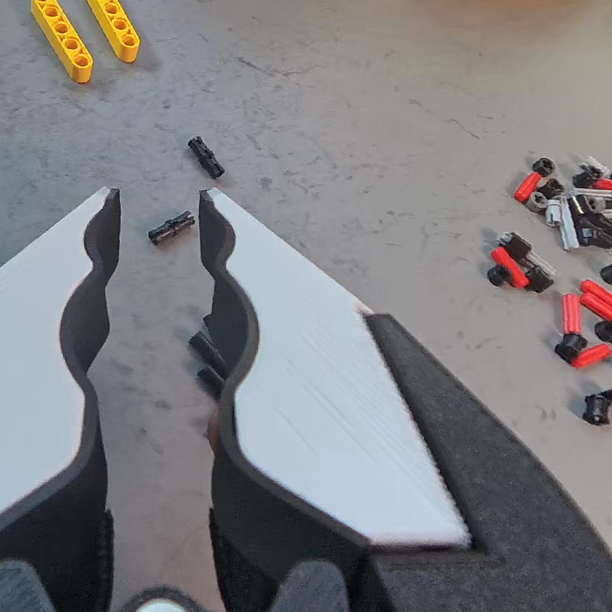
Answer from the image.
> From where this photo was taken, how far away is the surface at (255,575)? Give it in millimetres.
163
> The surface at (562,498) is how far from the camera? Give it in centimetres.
7.9
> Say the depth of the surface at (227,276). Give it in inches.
4.0
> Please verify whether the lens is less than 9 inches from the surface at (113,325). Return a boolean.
True
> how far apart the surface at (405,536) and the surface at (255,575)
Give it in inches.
4.2
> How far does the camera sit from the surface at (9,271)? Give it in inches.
3.7
